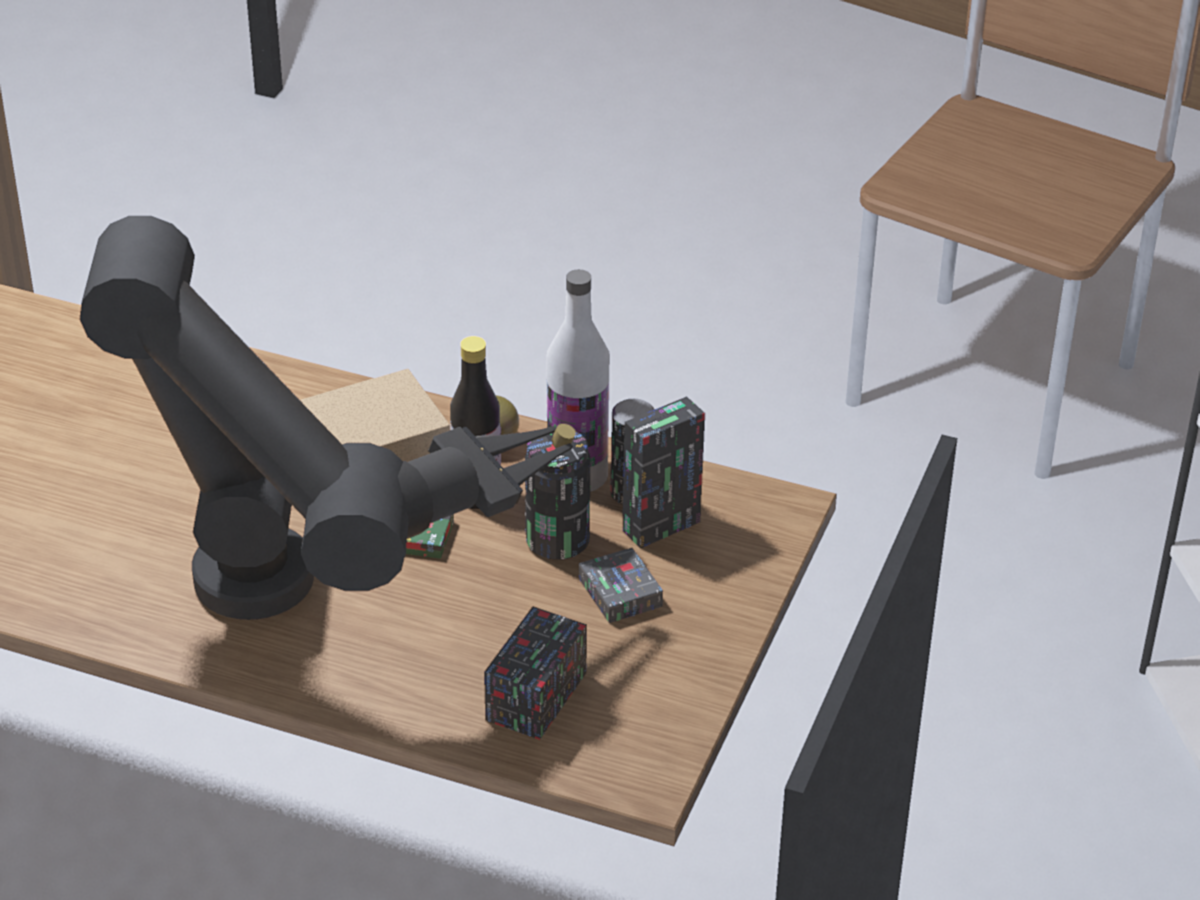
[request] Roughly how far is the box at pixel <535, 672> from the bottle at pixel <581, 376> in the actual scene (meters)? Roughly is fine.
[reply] 0.4 metres
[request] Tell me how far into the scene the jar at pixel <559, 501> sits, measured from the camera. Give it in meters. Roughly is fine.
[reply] 3.0 metres
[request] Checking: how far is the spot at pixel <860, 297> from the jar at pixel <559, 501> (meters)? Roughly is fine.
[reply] 1.7 metres
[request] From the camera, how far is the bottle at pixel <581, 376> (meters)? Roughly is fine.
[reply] 3.0 metres
